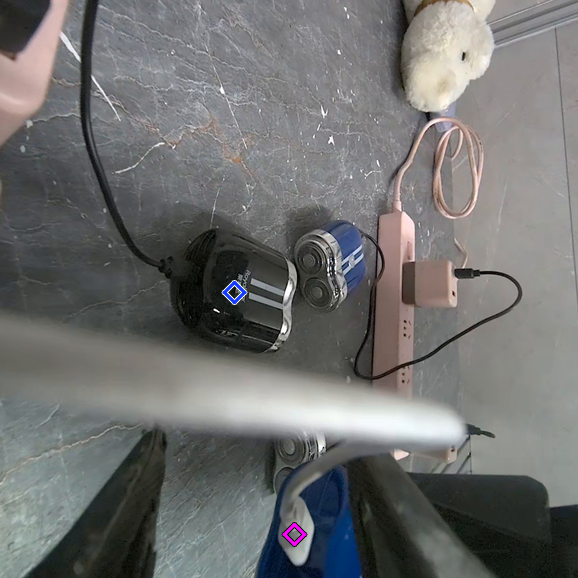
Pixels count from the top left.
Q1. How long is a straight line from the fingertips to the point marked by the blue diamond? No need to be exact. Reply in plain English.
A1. Around 86 millimetres to the point marked by the blue diamond.

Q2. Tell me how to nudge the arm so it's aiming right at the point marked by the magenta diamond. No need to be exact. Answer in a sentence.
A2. Move the gripper 10 millimetres right and 20 millimetres down.

